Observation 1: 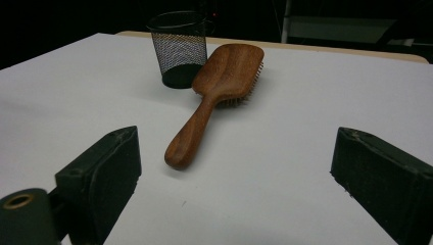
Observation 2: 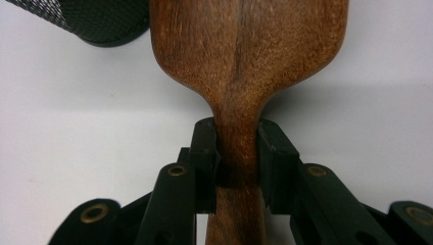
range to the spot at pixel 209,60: 7.4 cm
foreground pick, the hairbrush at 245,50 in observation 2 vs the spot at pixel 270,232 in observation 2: the hairbrush at 245,50 in observation 2
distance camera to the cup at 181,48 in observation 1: 32.0 cm
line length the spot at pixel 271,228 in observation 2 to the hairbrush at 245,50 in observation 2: 7.8 cm
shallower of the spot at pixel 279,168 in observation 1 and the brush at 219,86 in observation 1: the spot at pixel 279,168 in observation 1
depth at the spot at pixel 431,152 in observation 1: 22.6 cm
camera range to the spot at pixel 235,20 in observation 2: 6.9 cm
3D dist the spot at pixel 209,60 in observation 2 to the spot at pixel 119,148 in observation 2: 9.6 cm
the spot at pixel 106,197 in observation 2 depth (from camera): 14.1 cm
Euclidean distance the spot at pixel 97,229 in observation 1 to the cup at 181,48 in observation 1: 29.1 cm
